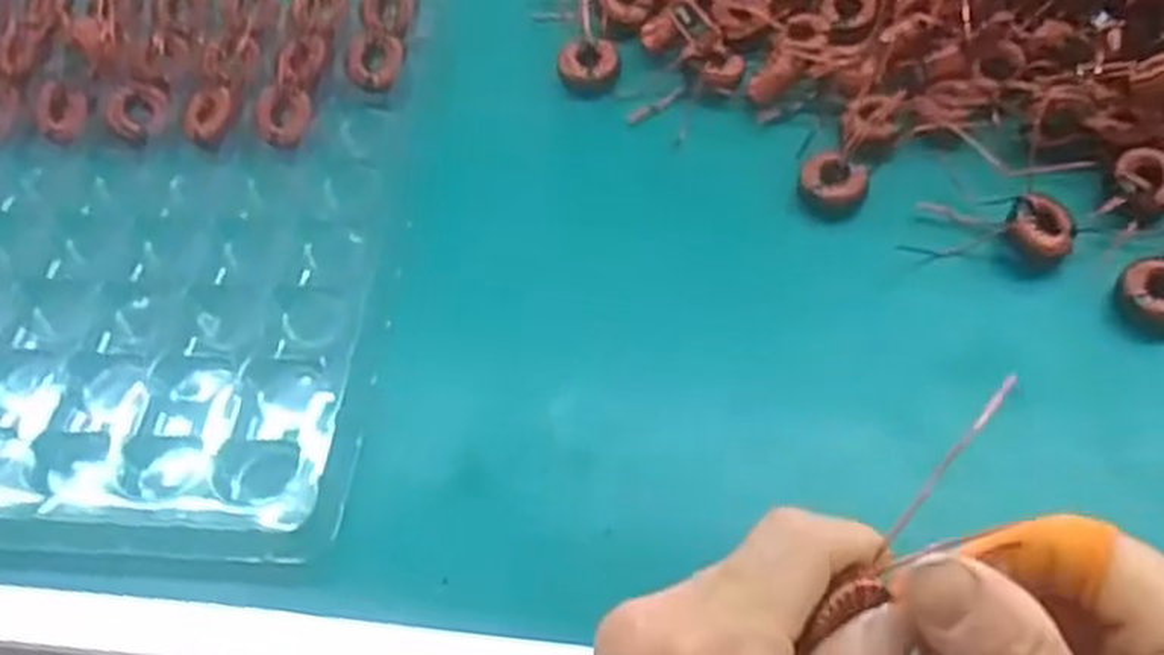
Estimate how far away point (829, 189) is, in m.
0.406
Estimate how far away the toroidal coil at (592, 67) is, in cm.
45.8
